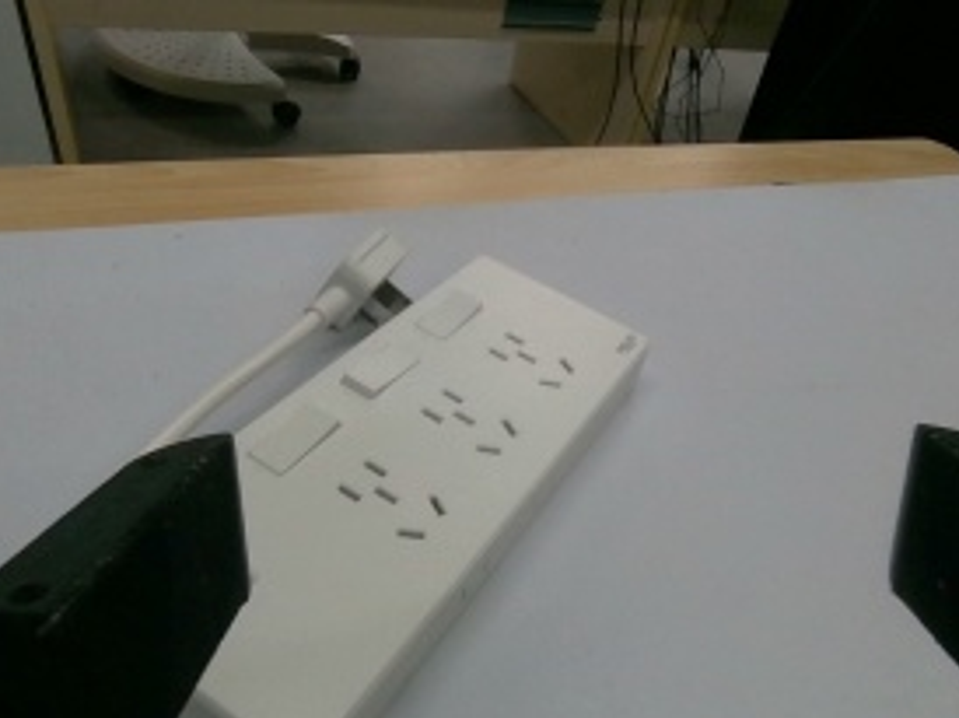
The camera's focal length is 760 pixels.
Measure the width of the power strip seen at (404, 460) from the image.

approx. 87 mm

Can you tell how far the power strip seen at (404, 460) is from the camera?

approx. 244 mm

